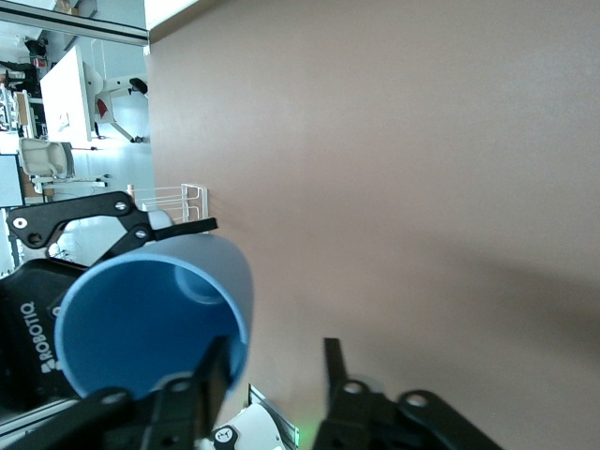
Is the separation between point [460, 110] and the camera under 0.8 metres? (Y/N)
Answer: Y.
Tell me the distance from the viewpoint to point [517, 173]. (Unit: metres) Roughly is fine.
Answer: 0.39 metres.
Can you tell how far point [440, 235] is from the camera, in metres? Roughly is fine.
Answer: 0.47 metres.
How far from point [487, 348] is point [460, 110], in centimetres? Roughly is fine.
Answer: 29 centimetres.
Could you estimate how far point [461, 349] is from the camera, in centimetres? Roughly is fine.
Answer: 47 centimetres.
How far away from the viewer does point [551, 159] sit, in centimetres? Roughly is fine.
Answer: 36 centimetres.
